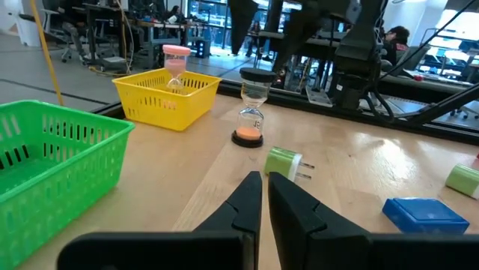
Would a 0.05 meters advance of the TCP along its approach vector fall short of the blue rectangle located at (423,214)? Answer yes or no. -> Yes
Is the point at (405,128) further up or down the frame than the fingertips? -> The point at (405,128) is further up in the frame.
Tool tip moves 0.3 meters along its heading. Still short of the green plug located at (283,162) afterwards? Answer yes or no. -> No
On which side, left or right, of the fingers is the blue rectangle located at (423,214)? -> The blue rectangle located at (423,214)? right.
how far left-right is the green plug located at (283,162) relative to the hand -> 0.033 meters to the right to line up with the green plug located at (283,162).
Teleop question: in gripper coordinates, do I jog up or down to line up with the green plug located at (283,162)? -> In gripper coordinates, pointing straight at the green plug located at (283,162) requires the gripper to move down.
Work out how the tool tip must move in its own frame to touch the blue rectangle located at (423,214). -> The TCP reaches the blue rectangle located at (423,214) after a tool-frame translation of 0.153 meters to the right, 0.083 meters down and 0.083 meters forward.
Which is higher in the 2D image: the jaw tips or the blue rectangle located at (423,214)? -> In the 2D image, the jaw tips appear higher than the blue rectangle located at (423,214).
